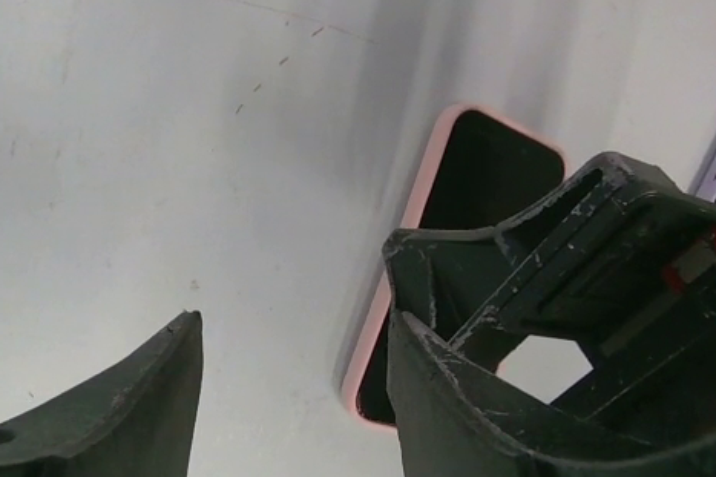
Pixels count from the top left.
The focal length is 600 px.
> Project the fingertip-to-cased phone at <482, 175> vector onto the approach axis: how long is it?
To be level with the cased phone at <482, 175>, the gripper must still advance 12.0 centimetres.
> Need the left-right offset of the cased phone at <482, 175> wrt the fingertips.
The sideways correction needed to align the end effector with the cased phone at <482, 175> is 8.7 centimetres right.
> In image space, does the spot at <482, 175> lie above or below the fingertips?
The spot at <482, 175> appears above the fingertips in the image.
